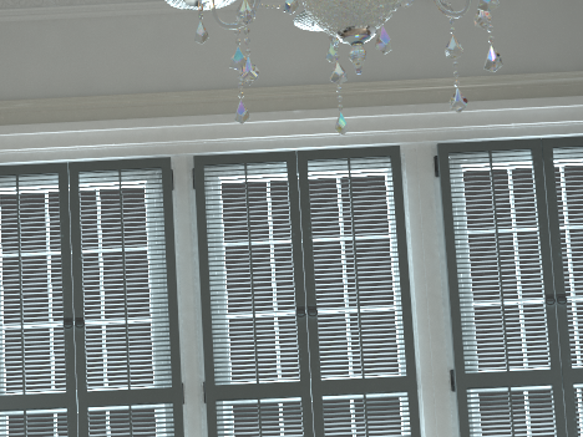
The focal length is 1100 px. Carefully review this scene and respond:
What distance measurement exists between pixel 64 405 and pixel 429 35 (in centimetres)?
219

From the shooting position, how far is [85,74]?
4692mm

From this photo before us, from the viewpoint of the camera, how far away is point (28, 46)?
469 cm

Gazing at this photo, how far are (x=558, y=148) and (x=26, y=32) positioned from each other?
7.52 ft

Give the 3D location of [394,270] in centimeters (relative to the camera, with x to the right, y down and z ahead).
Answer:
(42, 22, 464)

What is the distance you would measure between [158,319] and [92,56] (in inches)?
45.5

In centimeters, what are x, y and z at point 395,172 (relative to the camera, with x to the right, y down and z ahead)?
(43, -19, 471)

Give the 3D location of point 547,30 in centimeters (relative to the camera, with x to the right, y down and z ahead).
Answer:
(107, -79, 491)

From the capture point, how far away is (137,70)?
4.71 metres

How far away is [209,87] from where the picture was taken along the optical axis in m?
4.73

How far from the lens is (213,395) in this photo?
445cm

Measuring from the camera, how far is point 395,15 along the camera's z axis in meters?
4.86

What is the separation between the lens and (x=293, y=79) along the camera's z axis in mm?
4769

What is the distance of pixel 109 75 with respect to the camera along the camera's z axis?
4699mm

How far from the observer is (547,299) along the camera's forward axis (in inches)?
183

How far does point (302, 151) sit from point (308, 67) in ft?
1.22

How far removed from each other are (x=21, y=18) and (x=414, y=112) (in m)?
1.71

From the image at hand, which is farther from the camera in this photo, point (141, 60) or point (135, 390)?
point (141, 60)

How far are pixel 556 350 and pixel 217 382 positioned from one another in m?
1.39
